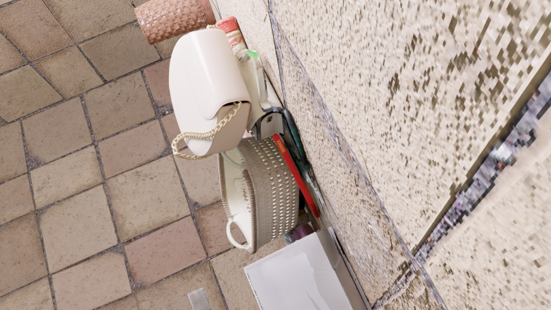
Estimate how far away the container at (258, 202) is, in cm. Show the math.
Opposite edges: (254, 136), (254, 253)
True size: about 24.7 cm
Size in the image = 253 - 136 = 117 px
Focal length: about 480 px
Depth = focal length * true size / size in the image = 480 * 24.7 / 117 = 101.3 cm
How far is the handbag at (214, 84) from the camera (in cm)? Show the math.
Opposite edges: (206, 28), (213, 154)
True size: about 22.7 cm
Size in the image = sqrt((213 - 206)^2 + (154 - 28)^2) = 126 px
Depth = focal length * true size / size in the image = 480 * 22.7 / 126 = 86.5 cm
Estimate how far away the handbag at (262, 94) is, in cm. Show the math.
Opposite edges: (253, 50), (266, 137)
True size: about 15.6 cm
Size in the image = sqrt((266 - 253)^2 + (137 - 50)^2) = 88 px
Depth = focal length * true size / size in the image = 480 * 15.6 / 88 = 85.1 cm
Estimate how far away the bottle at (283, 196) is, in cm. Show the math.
Opposite edges: (276, 148), (276, 234)
True size: about 20.4 cm
Size in the image = 234 - 148 = 86 px
Depth = focal length * true size / size in the image = 480 * 20.4 / 86 = 113.9 cm
